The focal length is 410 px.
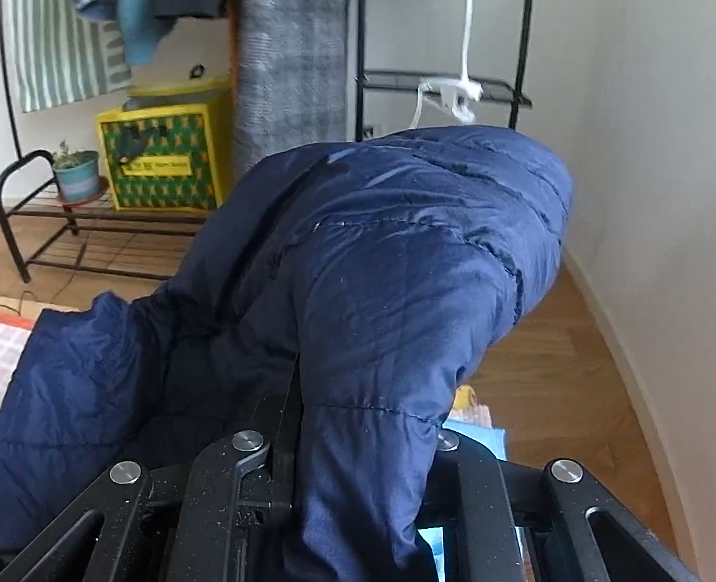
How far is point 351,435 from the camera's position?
0.245ft

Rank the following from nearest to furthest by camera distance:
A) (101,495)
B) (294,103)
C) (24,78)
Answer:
(101,495), (294,103), (24,78)

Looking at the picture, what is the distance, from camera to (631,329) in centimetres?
82.3

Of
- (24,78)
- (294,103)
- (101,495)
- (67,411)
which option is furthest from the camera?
(24,78)

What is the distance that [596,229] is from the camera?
102.1cm

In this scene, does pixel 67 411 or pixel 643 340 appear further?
pixel 643 340

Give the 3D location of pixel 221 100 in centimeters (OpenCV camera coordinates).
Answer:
(-29.4, -40.7, 76.1)

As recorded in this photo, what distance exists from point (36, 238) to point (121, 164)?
32.62 inches

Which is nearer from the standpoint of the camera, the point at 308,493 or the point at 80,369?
the point at 308,493

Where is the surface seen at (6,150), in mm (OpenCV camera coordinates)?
(-1653, -619, 1261)

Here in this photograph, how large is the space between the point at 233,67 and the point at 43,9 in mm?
632

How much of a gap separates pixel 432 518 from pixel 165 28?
735 millimetres

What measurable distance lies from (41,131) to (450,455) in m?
1.80

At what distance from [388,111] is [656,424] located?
1.12m

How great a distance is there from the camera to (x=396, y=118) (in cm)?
115.1

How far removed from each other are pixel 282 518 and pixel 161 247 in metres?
1.25

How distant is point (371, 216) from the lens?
0.358 feet

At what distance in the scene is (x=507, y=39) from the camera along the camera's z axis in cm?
94.8

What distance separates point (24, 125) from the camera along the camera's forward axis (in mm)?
1150

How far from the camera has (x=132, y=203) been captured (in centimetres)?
87.9

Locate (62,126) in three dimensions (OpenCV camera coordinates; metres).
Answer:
(-1.122, -0.602, 1.130)

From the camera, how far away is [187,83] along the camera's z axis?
0.81 m
